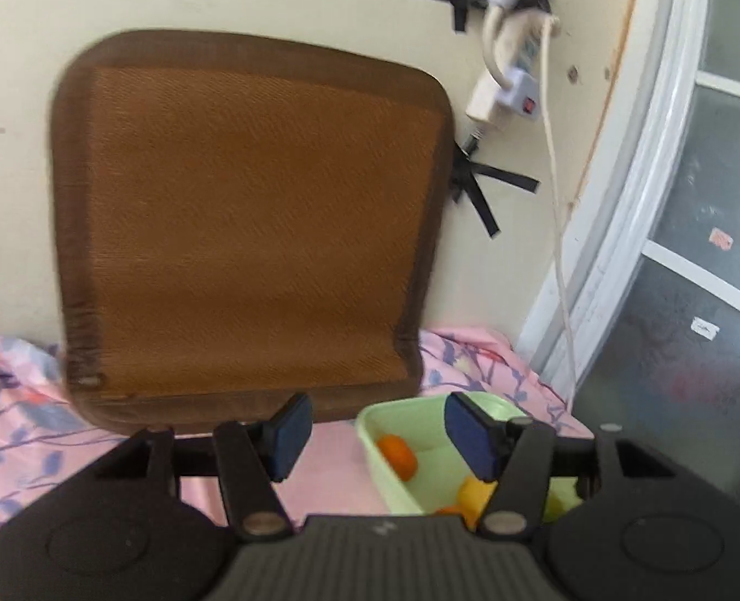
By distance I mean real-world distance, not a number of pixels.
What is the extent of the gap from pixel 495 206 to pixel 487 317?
0.563 feet

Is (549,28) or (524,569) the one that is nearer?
(524,569)

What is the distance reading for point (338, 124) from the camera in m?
0.34

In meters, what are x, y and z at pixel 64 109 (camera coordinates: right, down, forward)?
(-0.240, -0.149, 0.225)

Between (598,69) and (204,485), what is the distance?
0.69 m

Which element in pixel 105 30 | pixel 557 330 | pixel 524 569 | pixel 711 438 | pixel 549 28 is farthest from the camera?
pixel 557 330

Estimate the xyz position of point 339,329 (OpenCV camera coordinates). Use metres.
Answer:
(-0.032, 0.031, 0.433)

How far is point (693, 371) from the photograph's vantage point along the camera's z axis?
40.7 centimetres

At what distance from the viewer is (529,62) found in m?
0.37

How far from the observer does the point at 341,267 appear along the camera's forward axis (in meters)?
0.40

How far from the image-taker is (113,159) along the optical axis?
0.871 feet

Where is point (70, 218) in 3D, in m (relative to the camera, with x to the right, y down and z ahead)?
(-0.252, -0.069, 0.269)

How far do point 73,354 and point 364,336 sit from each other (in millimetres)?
311

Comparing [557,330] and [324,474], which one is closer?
[324,474]

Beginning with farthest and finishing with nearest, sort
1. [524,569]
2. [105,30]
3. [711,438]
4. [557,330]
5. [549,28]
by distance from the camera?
[557,330] → [711,438] → [549,28] → [105,30] → [524,569]

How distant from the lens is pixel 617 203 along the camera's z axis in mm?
522

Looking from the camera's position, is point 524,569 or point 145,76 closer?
point 524,569

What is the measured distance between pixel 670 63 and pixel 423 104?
440mm

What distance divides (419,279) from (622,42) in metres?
0.52

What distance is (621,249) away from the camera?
19.82 inches

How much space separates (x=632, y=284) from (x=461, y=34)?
15.98 inches

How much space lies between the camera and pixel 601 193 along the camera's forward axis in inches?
20.70

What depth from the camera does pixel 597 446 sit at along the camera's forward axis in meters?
0.08
